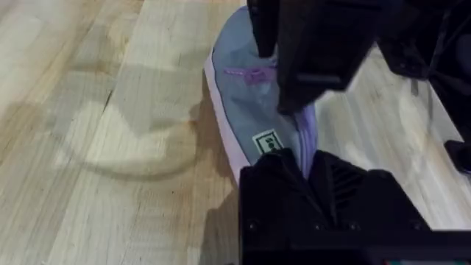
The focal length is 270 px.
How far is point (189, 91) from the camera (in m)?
0.295
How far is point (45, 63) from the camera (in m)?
0.271
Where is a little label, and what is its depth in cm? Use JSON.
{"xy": [268, 140], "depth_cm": 21.4}
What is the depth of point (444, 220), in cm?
27.9
